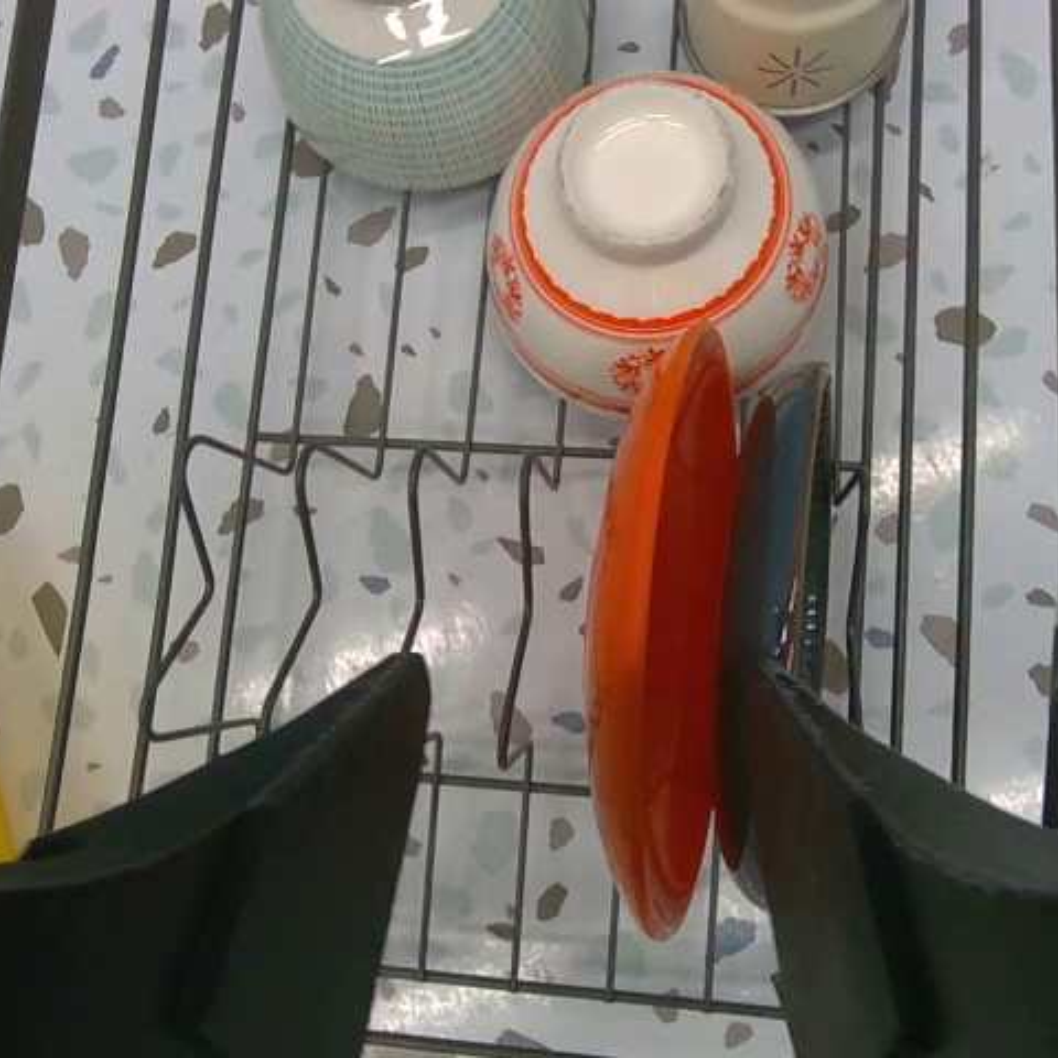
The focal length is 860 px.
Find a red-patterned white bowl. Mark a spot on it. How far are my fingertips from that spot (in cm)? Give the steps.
Where the fingertips would meet: pixel (583, 678), depth ≈ 14.8 cm
Red-patterned white bowl: pixel (657, 210), depth ≈ 22.9 cm
Ahead = object depth - fingertip depth = 22.9 - 14.8 = 8.1 cm
Right of the fingertips ≈ 1.5 cm
Down from the fingertips ≈ -11.1 cm
Straight-line distance = sqrt(ahead^2 + right^2 + down^2) = sqrt(8.1^2 + 1.5^2 + (-11.1)^2) = 13.8 cm
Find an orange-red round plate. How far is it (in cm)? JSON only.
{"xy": [664, 541], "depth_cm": 15.8}
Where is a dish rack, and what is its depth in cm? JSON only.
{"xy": [452, 435], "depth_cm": 31.0}
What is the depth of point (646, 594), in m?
0.151
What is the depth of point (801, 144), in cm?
31.6
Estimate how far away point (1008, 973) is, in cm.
5.1
